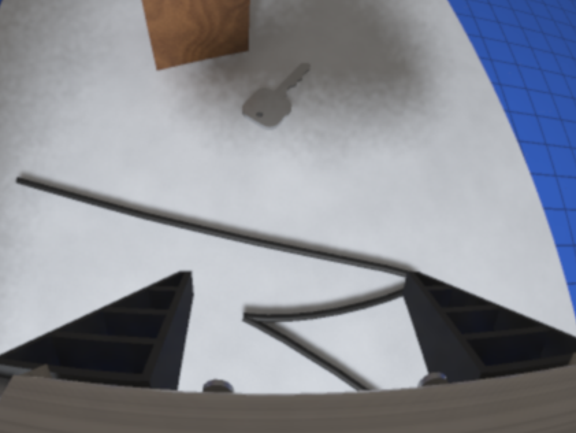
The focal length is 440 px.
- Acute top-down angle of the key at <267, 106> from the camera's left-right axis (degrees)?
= 56
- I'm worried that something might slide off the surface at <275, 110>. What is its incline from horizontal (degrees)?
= 0
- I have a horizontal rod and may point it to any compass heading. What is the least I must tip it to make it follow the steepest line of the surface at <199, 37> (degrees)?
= 90
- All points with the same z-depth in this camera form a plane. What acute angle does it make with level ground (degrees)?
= 24
